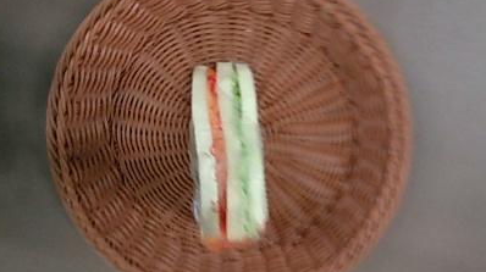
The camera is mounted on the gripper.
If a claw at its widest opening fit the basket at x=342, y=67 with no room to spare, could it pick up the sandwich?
yes

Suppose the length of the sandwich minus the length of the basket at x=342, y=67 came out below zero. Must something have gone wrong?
no

